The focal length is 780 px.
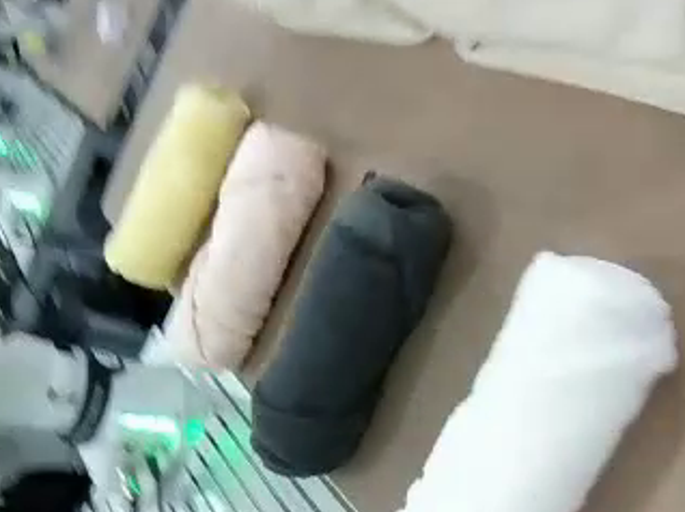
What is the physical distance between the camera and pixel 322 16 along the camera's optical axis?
67.0 centimetres

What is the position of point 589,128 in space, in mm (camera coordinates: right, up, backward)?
(153, 81, -466)

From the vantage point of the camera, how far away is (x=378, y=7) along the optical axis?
0.575m

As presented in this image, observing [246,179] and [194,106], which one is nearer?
[246,179]

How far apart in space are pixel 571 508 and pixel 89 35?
2.166 m

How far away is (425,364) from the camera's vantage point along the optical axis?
20.17 inches

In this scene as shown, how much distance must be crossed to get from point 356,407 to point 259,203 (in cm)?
19.7

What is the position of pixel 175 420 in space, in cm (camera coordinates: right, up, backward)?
(-21.3, -21.1, -97.5)

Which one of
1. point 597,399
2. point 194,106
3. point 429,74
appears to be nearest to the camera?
point 597,399

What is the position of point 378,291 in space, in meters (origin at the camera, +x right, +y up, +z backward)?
(0.022, -0.022, -0.487)

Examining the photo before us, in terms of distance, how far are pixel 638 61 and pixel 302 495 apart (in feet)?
1.874

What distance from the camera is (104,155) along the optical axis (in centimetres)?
188.2

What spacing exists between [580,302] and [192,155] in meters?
0.514

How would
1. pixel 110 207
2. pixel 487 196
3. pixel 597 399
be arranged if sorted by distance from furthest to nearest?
pixel 110 207 → pixel 487 196 → pixel 597 399

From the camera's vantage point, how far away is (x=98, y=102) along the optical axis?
74.40 inches

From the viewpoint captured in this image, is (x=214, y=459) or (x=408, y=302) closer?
(x=408, y=302)

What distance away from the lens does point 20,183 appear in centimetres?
196.5

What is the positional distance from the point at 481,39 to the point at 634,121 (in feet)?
0.370

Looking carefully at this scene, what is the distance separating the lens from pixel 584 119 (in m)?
0.470

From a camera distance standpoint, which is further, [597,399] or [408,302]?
[408,302]

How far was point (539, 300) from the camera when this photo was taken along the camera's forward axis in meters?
0.359

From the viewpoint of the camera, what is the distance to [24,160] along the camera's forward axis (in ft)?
7.680

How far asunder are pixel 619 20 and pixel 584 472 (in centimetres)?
21.1
